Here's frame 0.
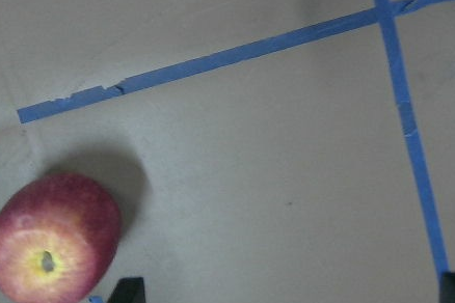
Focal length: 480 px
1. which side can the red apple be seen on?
Left.
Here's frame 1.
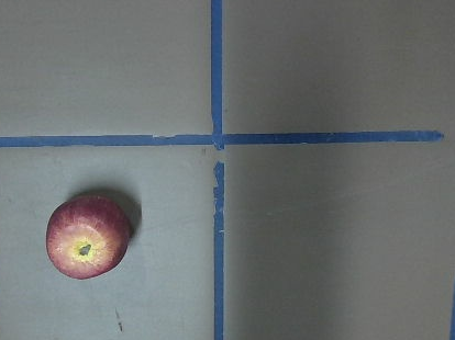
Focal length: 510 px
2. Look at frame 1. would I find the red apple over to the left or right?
Left.
